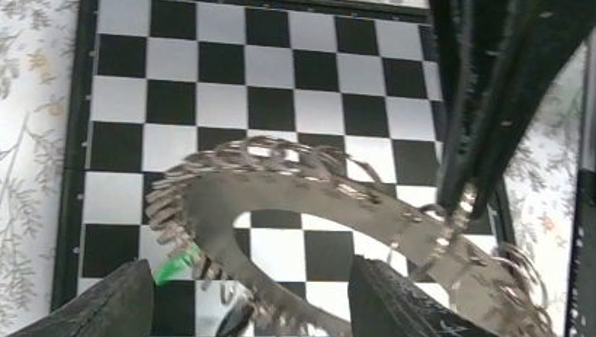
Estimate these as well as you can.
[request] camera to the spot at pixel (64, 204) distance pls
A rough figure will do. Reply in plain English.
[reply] From where the picture was taken, the spot at pixel (64, 204) is about 38cm away.
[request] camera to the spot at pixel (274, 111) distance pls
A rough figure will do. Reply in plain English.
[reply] From where the picture was taken, the spot at pixel (274, 111) is about 45cm away.
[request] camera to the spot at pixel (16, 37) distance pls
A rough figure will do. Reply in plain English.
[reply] From where the picture was taken, the spot at pixel (16, 37) is about 45cm away.
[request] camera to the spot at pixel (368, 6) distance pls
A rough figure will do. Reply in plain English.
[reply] From where the picture was taken, the spot at pixel (368, 6) is about 51cm away.
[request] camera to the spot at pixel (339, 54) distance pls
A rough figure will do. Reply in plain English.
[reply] From where the picture was taken, the spot at pixel (339, 54) is about 49cm away.
